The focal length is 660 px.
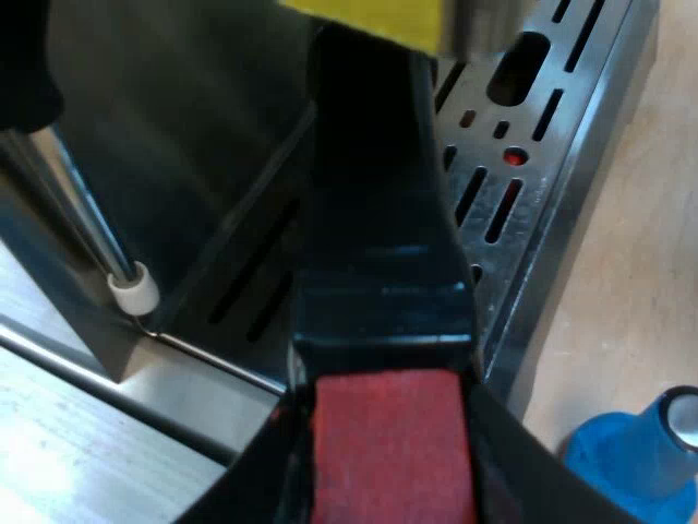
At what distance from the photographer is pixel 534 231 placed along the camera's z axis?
0.27 metres

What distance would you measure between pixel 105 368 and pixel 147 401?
0.060 feet

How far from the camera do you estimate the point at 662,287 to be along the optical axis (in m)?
0.32

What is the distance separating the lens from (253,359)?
234mm

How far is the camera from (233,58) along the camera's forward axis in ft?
0.76

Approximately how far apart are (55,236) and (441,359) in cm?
13.7

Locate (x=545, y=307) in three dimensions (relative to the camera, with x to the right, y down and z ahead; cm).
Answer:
(7.3, 1.1, 25.6)

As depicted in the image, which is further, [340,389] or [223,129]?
[223,129]

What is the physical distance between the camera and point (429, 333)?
87 millimetres

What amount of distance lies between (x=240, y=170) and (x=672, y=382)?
0.677ft

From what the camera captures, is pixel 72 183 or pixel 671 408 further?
pixel 671 408

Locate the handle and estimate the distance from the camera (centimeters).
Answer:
(376, 251), 9.5 centimeters

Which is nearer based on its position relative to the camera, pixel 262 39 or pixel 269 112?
pixel 262 39

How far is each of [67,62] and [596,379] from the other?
0.24 metres

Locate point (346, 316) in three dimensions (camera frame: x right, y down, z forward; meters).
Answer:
(-0.002, 0.005, 0.088)

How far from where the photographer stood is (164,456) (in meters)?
0.22

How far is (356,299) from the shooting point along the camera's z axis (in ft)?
0.29

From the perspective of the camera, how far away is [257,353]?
0.23 meters
